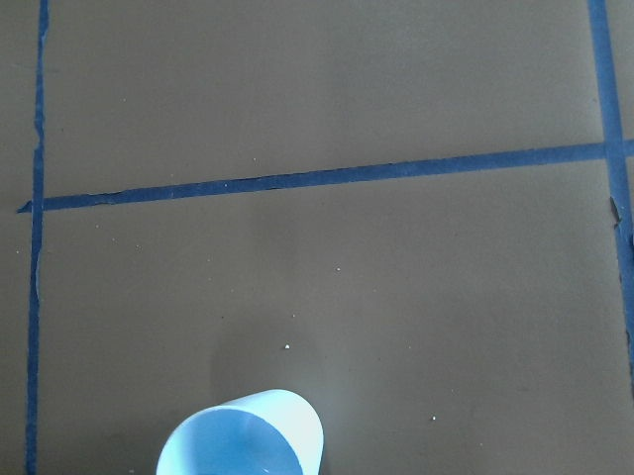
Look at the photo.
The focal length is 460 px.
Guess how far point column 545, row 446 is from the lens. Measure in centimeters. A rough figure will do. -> about 27 centimeters
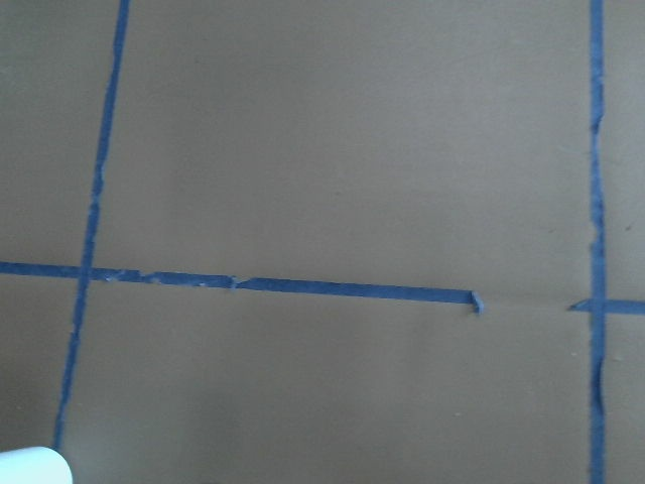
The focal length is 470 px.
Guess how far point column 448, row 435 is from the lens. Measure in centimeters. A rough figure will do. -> about 33 centimeters
